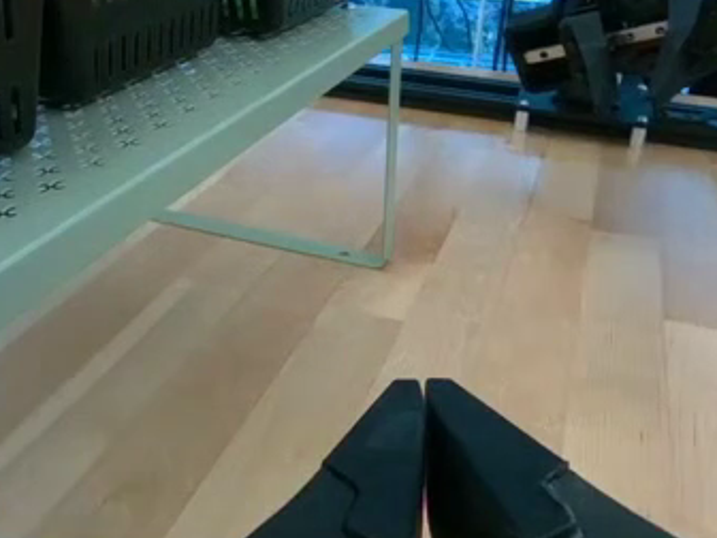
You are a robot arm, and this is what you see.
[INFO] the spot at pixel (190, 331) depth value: 37.5 cm
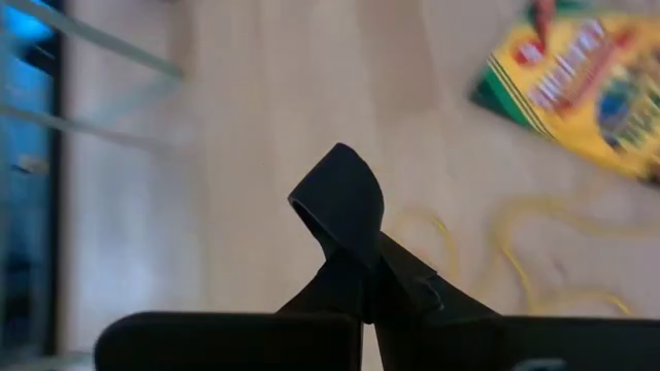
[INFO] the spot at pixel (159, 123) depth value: 38.3 cm
